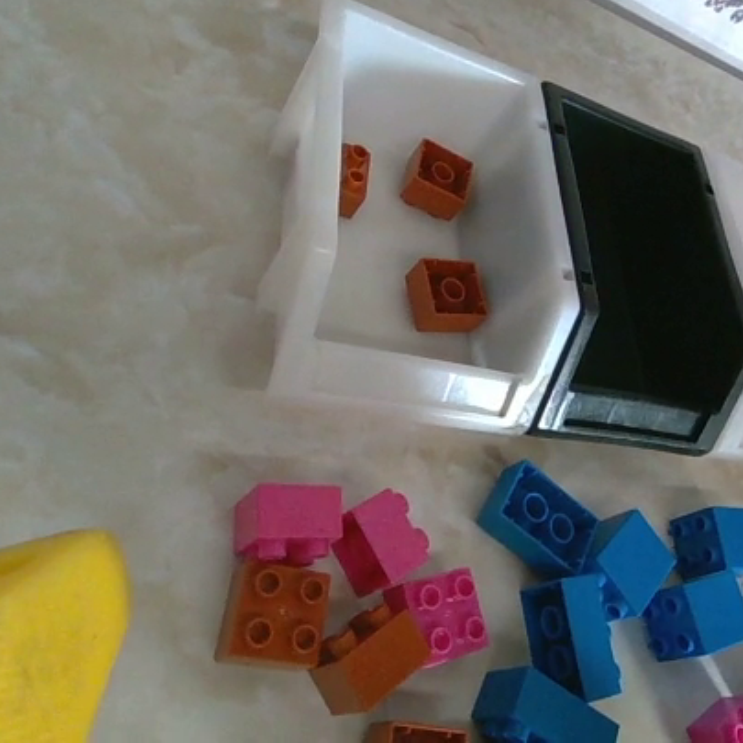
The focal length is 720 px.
**Out of the blocky pink plastic lego seen at [443, 600] and the blue lego seen at [540, 523], which is farther from where the gripper's fingertips are?**
the blue lego

**How should the gripper move laterally to line up with the blue brick seen at [696, 619]: to the right or to the left?**
right

